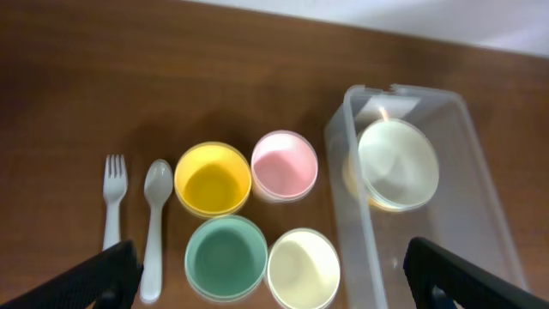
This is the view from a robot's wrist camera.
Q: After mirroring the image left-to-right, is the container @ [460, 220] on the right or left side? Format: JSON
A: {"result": "left"}
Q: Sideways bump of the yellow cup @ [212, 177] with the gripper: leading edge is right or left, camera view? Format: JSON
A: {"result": "left"}
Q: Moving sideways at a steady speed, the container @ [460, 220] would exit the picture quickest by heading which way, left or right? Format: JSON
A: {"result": "right"}
